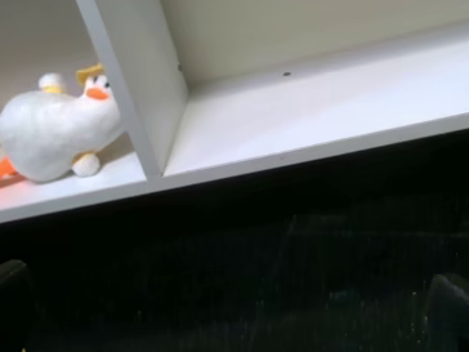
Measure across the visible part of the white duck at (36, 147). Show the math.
True span ≈ 7.4 cm
Opposite edges: (25, 93), (44, 180)
Span in the image = √((44 − 25)² + (180 − 93)²) = 89 px
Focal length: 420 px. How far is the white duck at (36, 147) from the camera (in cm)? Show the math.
Distance = focal length × true span ÷ span in the image = 420 × 7.4 ÷ 89 = 34.9 cm
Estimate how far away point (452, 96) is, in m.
0.324
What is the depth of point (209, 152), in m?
0.336
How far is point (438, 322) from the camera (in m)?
0.094
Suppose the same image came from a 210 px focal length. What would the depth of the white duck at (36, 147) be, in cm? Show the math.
Distance = focal length × true span ÷ span in the image = 210 × 7.4 ÷ 89 = 17.5 cm
